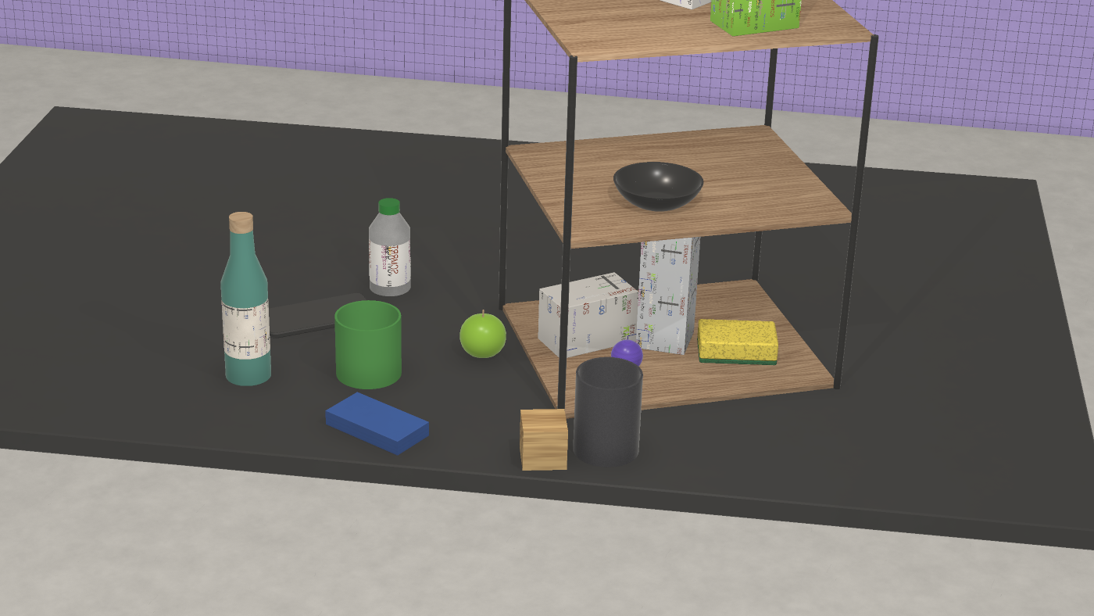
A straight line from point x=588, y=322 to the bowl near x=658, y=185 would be 0.22 m long.
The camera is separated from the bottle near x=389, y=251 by 2.82 m.
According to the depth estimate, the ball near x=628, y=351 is 2.64 m from the camera.
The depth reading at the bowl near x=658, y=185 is 2.59 m.
